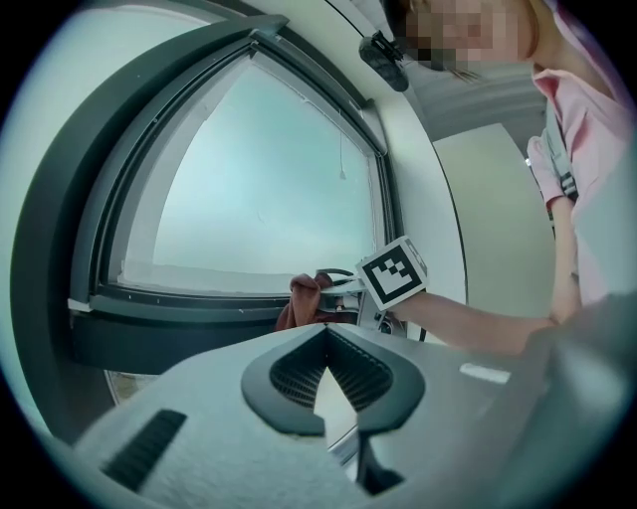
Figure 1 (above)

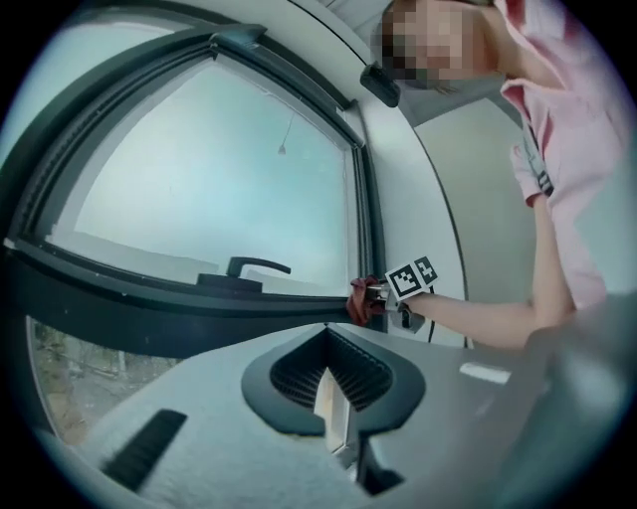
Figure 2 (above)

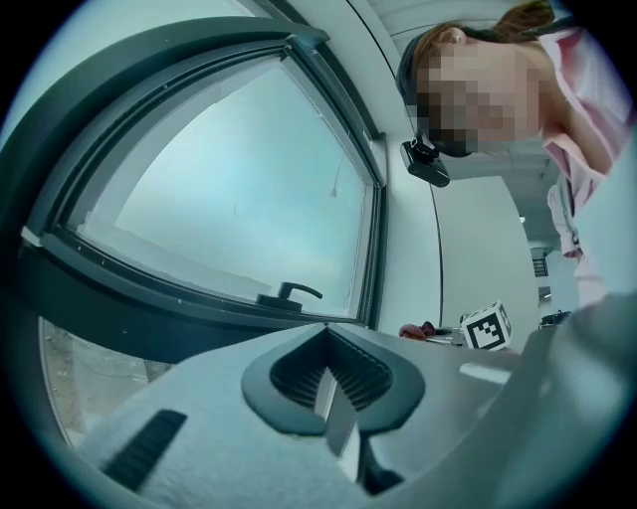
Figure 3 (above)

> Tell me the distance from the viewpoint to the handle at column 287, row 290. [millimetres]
~324 mm
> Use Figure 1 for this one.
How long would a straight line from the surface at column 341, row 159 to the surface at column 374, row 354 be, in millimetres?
~665 mm
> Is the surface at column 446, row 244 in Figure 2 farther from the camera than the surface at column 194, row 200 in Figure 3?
Yes
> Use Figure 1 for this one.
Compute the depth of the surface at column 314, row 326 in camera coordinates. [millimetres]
~101 mm
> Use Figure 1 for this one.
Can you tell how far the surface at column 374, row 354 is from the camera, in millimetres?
~66 mm
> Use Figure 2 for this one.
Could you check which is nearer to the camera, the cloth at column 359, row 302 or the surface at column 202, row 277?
The surface at column 202, row 277
